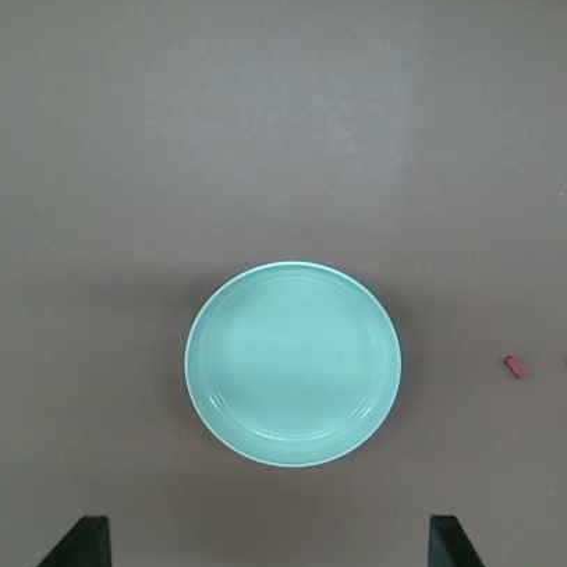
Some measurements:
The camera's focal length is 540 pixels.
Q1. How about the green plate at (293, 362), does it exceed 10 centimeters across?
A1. Yep.

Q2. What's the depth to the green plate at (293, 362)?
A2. 51.7 centimeters.

